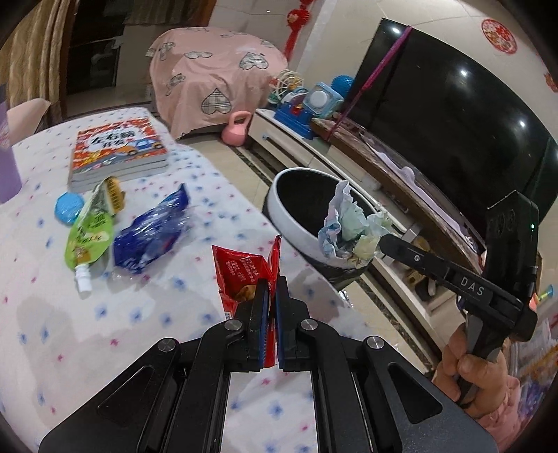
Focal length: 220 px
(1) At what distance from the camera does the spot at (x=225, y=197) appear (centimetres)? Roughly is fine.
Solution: around 30 cm
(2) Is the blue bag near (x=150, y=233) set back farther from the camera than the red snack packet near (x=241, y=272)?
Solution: yes
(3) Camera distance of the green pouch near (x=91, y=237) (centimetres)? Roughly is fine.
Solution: around 16 cm
